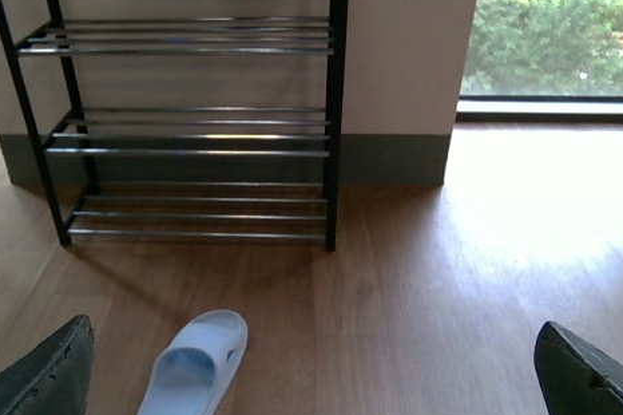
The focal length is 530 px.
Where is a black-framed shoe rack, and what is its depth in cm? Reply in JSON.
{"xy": [242, 205], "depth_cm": 110.8}
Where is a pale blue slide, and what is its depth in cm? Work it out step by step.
Pixel: (195, 370)
Endpoints: (152, 370), (217, 404)
Size in pixels = √((217 − 152)² + (404 − 370)²) = 73 px
Actual size ≈ 10.1 cm
Depth = focal length × actual size / size in pixels = 530 × 10.1 / 73 = 73.3 cm
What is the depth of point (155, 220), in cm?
106.0
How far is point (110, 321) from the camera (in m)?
0.820
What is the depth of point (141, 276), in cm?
91.3
